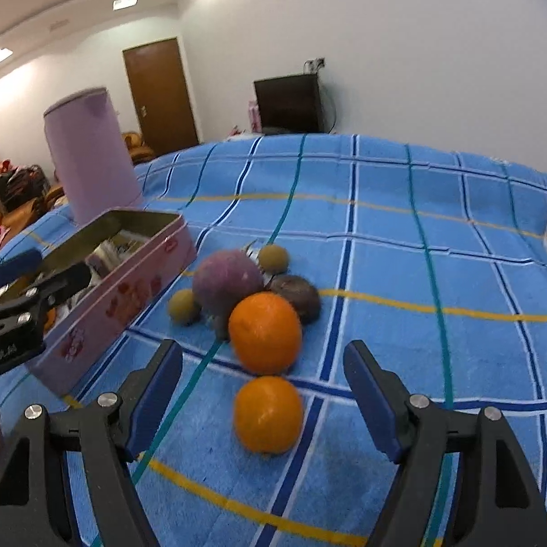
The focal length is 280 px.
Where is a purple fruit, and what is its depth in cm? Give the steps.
Position in the image: (226, 283)
Edge pixels: (197, 301), (252, 260)
Size in the image = √((252 − 197)² + (301 − 260)²) = 69 px
Actual size ≈ 4.7 cm
Depth = focal length × actual size / size in the image = 280 × 4.7 / 69 = 19.1 cm
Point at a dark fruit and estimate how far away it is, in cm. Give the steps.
Position in the image: (298, 297)
Edge pixels: (277, 275), (319, 315)
Size in the image = √((319 − 277)² + (315 − 275)²) = 58 px
Actual size ≈ 4.1 cm
Depth = focal length × actual size / size in the image = 280 × 4.1 / 58 = 19.8 cm
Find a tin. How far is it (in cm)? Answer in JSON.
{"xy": [113, 303], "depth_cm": 19.8}
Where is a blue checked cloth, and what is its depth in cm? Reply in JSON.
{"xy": [415, 276], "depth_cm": 20.6}
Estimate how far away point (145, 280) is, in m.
0.225
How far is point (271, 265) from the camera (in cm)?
23.3
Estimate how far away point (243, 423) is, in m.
0.116
